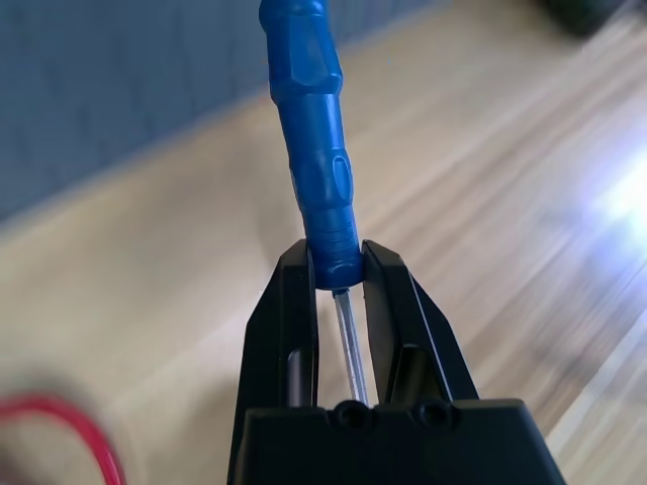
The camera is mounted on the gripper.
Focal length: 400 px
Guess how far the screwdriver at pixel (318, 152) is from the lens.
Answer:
12.0 cm
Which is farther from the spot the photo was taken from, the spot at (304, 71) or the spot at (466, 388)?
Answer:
The spot at (304, 71)
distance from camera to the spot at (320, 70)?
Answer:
11.4 cm
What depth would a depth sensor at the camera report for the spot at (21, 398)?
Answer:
17.5 cm
